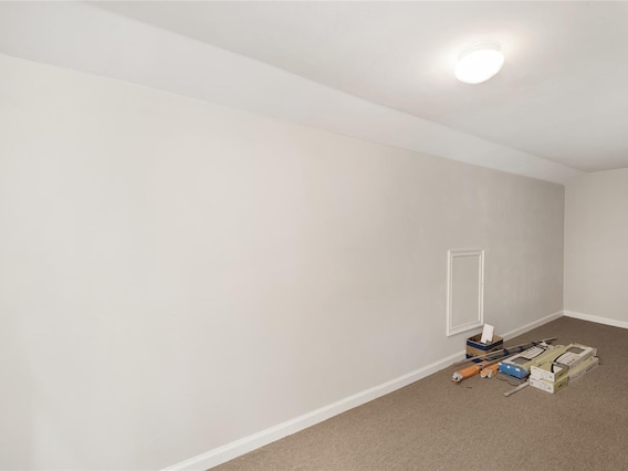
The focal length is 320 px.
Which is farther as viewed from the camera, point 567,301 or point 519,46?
point 567,301

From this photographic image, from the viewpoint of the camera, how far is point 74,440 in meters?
1.54

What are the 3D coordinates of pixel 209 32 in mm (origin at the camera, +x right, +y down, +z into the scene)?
(-491, -957, 1513)

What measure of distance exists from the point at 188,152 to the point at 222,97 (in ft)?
1.24

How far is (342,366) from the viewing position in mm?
2425

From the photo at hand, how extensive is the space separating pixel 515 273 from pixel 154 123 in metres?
4.28

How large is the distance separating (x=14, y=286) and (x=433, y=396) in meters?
2.84

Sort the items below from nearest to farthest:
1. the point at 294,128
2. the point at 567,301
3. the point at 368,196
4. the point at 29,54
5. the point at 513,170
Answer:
the point at 29,54
the point at 294,128
the point at 368,196
the point at 513,170
the point at 567,301

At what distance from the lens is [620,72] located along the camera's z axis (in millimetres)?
1804

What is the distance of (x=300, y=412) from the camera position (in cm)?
223

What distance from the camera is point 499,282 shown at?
12.4 ft

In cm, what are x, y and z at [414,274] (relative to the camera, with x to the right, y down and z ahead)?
(91, 36, 288)

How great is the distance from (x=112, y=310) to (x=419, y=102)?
2317mm

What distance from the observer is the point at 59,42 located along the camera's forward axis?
141cm

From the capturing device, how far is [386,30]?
147cm

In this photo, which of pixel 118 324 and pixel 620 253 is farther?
pixel 620 253

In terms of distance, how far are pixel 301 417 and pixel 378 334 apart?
0.87m

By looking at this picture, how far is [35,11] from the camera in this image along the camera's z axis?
130 centimetres

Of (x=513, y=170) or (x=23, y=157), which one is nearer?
(x=23, y=157)

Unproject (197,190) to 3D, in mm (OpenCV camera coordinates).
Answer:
(-662, -255, 1828)

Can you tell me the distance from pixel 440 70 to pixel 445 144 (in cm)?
126

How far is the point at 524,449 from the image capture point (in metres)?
1.99

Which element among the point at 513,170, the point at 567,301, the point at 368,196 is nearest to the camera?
the point at 368,196
